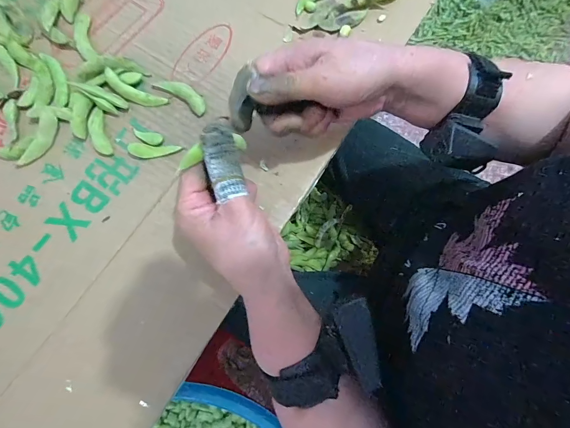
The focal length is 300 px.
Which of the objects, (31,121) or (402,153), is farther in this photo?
(402,153)

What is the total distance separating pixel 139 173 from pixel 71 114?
0.09 meters

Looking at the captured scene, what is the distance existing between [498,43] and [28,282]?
5.076ft

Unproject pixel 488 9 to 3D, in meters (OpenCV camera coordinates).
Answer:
(0.790, -0.792, 1.174)

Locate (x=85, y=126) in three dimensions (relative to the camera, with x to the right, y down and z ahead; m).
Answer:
(-0.199, -0.087, 0.302)

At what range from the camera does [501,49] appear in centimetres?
115.5

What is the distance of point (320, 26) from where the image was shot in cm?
33.8

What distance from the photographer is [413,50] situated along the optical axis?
0.23 metres

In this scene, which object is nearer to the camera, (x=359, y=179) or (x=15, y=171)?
(x=15, y=171)

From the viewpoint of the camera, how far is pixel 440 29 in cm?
116.3

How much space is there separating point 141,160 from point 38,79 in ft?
0.44

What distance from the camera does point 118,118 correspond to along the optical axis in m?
0.31

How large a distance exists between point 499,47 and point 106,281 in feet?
4.91

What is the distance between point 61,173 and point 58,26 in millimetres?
169

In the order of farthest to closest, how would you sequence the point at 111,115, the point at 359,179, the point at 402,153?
the point at 359,179 → the point at 402,153 → the point at 111,115

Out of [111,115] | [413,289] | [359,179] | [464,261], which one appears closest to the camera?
[464,261]

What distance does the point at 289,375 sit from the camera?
226 millimetres

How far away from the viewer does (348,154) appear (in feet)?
1.69

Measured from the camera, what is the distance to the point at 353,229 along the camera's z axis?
1.844ft

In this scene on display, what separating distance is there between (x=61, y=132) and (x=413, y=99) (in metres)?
0.34

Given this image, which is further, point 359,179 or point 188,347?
point 359,179

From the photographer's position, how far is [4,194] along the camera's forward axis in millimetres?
288

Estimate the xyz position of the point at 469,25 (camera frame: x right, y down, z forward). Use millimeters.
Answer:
(711, -725, 1162)
